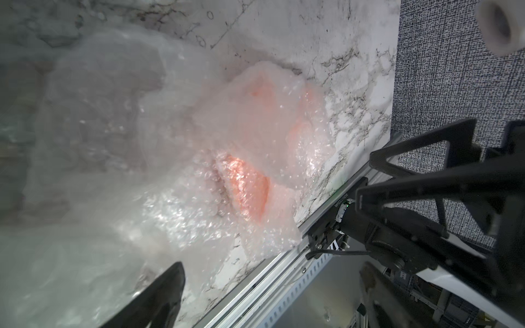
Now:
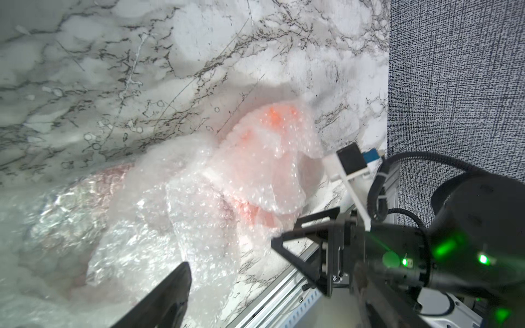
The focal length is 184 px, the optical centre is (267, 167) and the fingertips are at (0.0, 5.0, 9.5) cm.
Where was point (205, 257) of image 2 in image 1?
[192, 210]
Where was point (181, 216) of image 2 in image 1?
[160, 152]
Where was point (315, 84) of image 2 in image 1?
[326, 16]
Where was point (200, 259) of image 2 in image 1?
[185, 212]
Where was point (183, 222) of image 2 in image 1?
[162, 160]
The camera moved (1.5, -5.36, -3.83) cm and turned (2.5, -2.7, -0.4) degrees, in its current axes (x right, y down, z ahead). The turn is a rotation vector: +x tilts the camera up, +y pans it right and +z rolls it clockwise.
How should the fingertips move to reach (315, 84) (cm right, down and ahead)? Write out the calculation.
Same point in image 1: (326, 16)
Lens distortion: small
With the camera's turn undone = (326, 16) rotated by (-2.5, 2.7, 0.4) degrees = (335, 27)
Disparity in y = 27 − 84 = -57 px
Pixels from centre = 27 − 167 = -140 px
Depth = (focal length × move down − pixels from centre × move ahead) ÷ disparity = (184 × (-5.36) − (-140) × (-3.83)) ÷ (-57) = (-986.24 − 536.2) ÷ (-57) = -1522.44 ÷ (-57) = 26.7 cm
Right of the camera ≈ 7.0 cm
Down from the camera ≈ -11.2 cm
From the fingertips = (right, down, depth) − fingertips = (7.0, -11.2, 26.7) − (0.0, 5.0, 9.5) = (7.0, -16.2, 17.2) cm
Between the fingers? no
